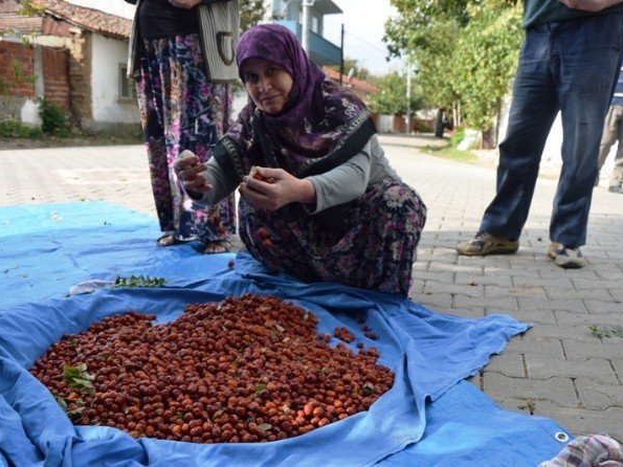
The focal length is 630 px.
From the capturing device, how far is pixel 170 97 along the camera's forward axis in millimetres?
4080

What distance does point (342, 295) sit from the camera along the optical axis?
9.70ft

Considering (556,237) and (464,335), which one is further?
(556,237)

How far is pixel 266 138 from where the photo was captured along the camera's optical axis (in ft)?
9.73

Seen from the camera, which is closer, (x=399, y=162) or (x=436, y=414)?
(x=436, y=414)

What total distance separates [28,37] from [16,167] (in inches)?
337

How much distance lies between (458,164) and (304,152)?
11918 millimetres

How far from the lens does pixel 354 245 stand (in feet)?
9.72

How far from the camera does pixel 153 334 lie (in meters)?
2.52

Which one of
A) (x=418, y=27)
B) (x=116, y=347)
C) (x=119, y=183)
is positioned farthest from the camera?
(x=418, y=27)

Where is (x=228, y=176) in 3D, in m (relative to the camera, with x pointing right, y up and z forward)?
(-0.40, 0.28, 3.05)

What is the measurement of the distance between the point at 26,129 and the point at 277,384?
14.4 meters

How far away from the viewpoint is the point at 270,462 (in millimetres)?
1730

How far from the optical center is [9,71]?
14.9 m

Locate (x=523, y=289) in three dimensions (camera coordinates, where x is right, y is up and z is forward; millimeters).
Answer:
(1176, -312, 3499)

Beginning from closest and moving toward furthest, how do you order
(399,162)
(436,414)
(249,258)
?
(436,414) < (249,258) < (399,162)

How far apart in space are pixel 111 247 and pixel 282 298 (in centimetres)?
166

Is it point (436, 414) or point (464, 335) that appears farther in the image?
point (464, 335)

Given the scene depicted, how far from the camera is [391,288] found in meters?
2.98

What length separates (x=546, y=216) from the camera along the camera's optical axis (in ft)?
20.4

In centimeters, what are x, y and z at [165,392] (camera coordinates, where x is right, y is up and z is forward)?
(-47, -51, 203)

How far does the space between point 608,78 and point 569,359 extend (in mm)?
1998

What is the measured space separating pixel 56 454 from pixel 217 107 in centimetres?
289
